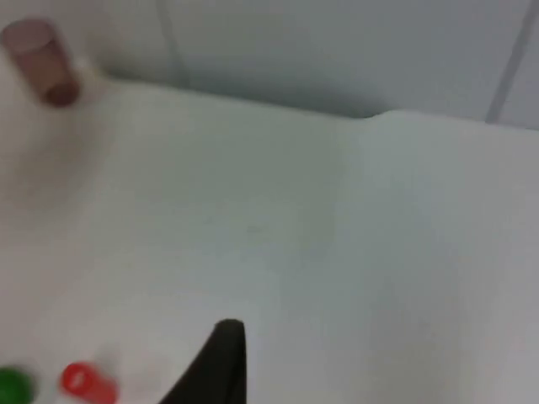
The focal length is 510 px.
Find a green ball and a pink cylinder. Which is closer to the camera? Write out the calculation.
Green ball: pixel (15, 383), depth ≈ 44.7 cm
Pink cylinder: pixel (30, 41), depth ≈ 61.4 cm
Depths: 44.7 < 61.4
Answer: green ball
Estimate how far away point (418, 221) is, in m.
0.553
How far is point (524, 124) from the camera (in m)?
0.631
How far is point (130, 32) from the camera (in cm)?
66.4
